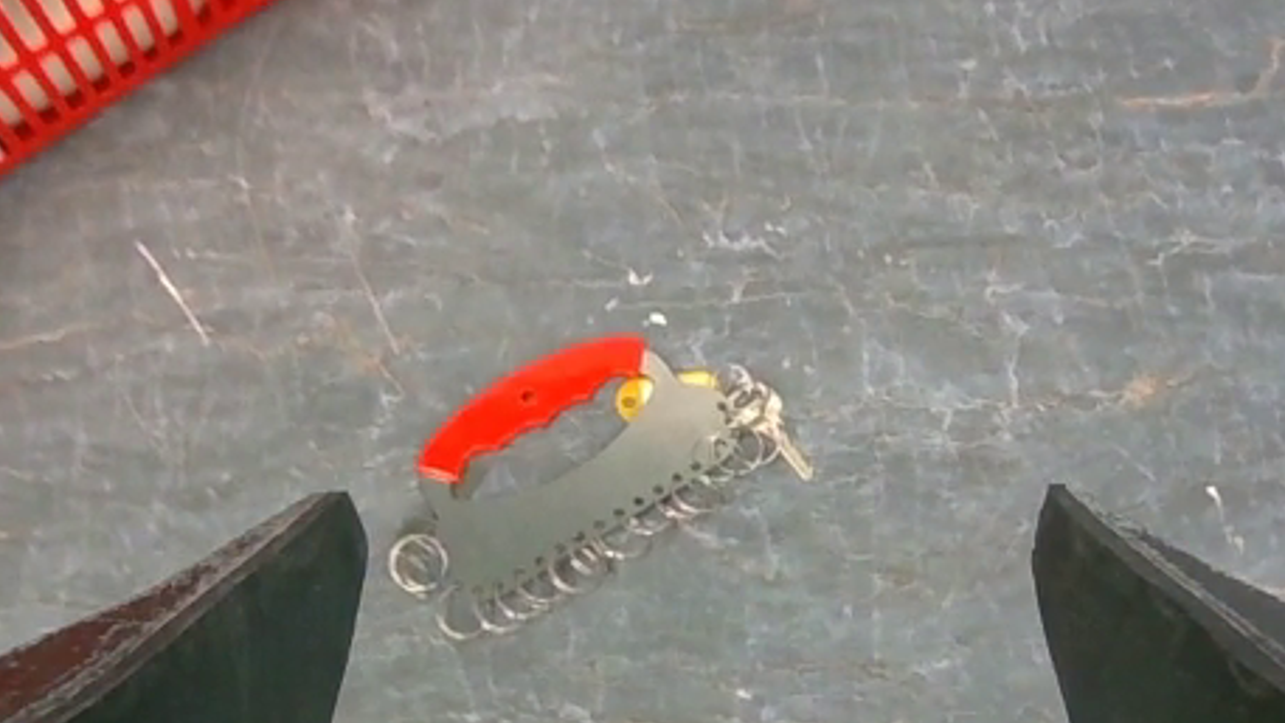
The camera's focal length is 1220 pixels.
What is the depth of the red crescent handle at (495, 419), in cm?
56.0
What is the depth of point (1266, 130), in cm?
63.7
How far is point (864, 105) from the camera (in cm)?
63.4
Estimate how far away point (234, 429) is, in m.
0.545
